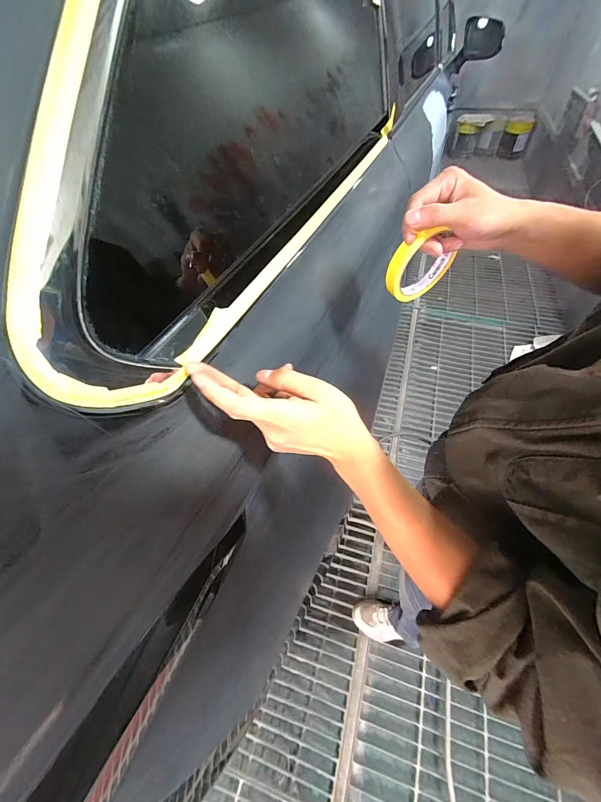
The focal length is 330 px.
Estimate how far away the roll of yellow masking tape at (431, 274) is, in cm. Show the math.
Edge pixels: (386, 290), (447, 230)
Actual span ≈ 10.0 cm
Span in the image = √((447 - 386)² + (290 - 230)²) = 86 px
Distance from the camera = focal length · actual span / span in the image = 330 · 10.0 / 86 = 38.4 cm
